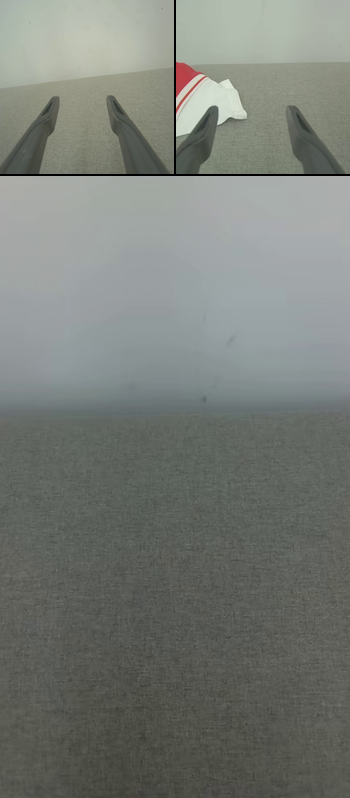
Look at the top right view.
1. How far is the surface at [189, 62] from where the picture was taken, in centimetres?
around 64.8 cm
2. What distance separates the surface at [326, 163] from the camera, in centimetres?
around 7.2 cm
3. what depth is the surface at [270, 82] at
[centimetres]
around 35.6 cm
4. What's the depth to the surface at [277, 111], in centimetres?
around 26.7 cm
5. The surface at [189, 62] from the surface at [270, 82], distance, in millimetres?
around 429 mm
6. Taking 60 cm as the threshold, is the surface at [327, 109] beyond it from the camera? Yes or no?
no
